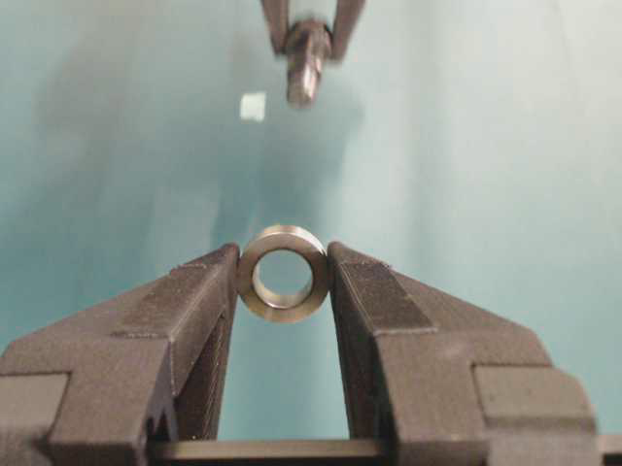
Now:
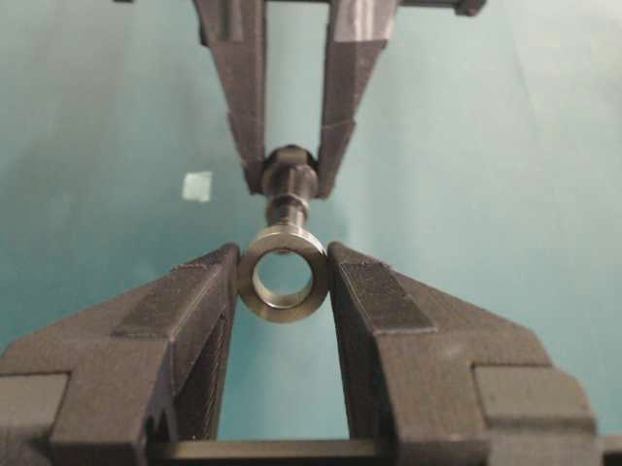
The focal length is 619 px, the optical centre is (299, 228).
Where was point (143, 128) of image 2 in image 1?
[179, 28]
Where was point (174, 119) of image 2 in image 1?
[206, 21]
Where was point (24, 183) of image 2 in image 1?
[77, 73]
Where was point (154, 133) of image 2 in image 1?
[188, 33]
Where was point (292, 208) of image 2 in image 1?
[309, 69]
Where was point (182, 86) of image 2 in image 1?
out of view
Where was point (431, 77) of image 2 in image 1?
out of view
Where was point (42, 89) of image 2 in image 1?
out of view
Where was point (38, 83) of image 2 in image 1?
out of view
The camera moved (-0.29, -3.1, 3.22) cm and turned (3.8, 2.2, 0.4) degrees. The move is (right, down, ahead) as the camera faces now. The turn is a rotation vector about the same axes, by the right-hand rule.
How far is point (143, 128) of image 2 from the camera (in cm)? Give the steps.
In image 1: (179, 28)
Lens distortion: small
Without the rotation = (179, 28) rotated by (-3.8, -2.2, -0.4) degrees = (155, 72)
Disparity in y = 72 - 128 = -56 px
Pixels from centre = 72 - 228 = -156 px
Depth = (focal length * move down - pixels from centre * move ahead) / disparity = (619 * (-3.1) - (-156) * 3.22) / (-56) = (-1918.9 - (-502.32)) / (-56) = -1416.58 / (-56) = 25.3 cm
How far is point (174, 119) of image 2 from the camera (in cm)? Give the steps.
In image 1: (206, 21)
Lens distortion: small
Without the rotation = (206, 21) rotated by (-3.8, -2.2, -0.4) degrees = (182, 65)
Disparity in y = 65 - 119 = -54 px
Pixels from centre = 65 - 228 = -163 px
Depth = (focal length * move down - pixels from centre * move ahead) / disparity = (619 * (-3.1) - (-163) * 3.22) / (-54) = (-1918.9 - (-524.86)) / (-54) = -1394.04 / (-54) = 25.8 cm
